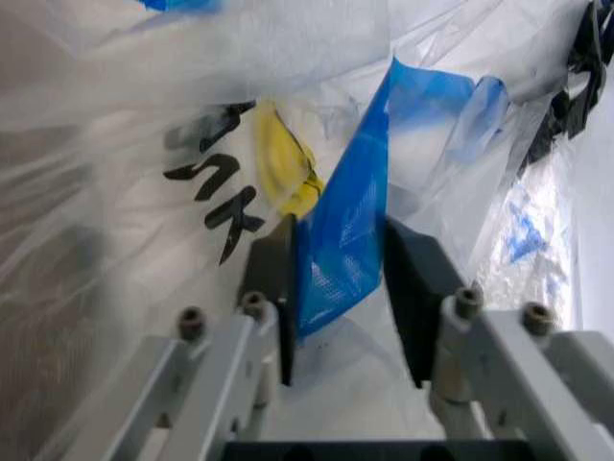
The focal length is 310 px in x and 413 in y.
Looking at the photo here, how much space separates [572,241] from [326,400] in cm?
22.8

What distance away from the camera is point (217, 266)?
0.626 ft

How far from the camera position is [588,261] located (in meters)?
0.249

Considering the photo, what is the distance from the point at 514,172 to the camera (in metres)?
0.258

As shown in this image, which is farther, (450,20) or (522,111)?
(450,20)

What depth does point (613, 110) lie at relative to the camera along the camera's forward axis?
0.256m

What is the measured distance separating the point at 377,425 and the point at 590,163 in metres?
0.244

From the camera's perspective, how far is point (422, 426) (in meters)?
0.263

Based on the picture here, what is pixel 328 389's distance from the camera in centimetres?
28.1

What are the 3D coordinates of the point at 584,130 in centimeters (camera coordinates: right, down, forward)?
(23.8, -6.4, 26.1)

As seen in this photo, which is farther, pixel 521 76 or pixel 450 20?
pixel 450 20

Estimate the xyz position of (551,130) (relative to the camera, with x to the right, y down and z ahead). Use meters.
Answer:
(0.201, -0.062, 0.250)

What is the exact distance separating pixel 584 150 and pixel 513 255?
0.302ft

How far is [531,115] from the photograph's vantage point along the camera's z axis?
9.99 inches

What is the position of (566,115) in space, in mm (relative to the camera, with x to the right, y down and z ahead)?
(211, -70, 247)

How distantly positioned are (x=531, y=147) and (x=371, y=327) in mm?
173

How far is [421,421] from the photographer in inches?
10.35

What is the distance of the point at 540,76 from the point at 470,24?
0.283 ft

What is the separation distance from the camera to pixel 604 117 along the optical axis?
0.258 m

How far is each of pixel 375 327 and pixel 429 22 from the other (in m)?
0.237

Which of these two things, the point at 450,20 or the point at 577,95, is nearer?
the point at 577,95
